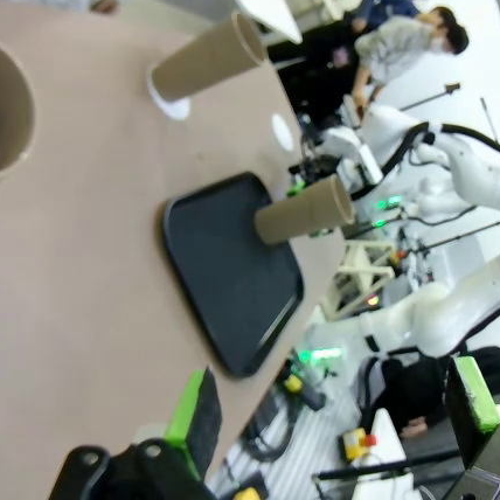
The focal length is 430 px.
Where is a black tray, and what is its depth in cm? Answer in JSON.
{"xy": [243, 286], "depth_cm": 64.5}
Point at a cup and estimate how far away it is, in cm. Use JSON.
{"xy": [321, 207], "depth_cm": 69.9}
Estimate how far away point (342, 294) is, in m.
2.503
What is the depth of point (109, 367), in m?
0.370
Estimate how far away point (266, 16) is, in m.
1.319
